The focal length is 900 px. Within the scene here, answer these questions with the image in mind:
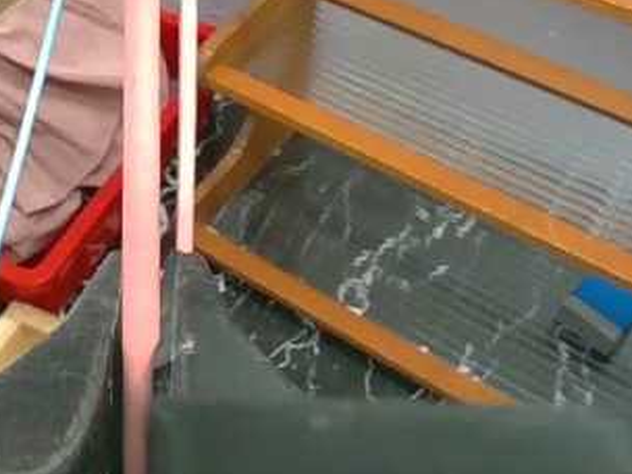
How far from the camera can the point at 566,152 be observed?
0.62 meters

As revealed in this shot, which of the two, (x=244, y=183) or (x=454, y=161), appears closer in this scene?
(x=454, y=161)

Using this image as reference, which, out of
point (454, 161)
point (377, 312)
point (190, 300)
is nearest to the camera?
point (190, 300)

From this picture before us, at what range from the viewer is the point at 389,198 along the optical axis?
749 mm

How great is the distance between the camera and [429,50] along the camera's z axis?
650 mm

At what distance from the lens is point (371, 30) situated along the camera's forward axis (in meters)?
0.66

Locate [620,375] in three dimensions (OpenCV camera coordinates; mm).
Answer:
(207, 94, 664)

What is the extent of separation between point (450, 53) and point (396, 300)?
186 millimetres

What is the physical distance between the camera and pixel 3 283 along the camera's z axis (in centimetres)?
60.2

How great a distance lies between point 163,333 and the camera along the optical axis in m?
0.10

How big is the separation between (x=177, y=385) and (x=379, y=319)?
0.60 meters

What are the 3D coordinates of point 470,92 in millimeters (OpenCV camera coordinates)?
(105, -101, 638)

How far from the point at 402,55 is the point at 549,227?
18.2 centimetres

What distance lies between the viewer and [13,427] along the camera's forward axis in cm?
7.5

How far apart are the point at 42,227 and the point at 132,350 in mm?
571

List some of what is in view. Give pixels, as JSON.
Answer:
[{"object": "pink hanger", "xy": [144, 136]}]

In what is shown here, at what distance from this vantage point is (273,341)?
2.180 feet

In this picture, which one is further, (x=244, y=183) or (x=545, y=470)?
(x=244, y=183)
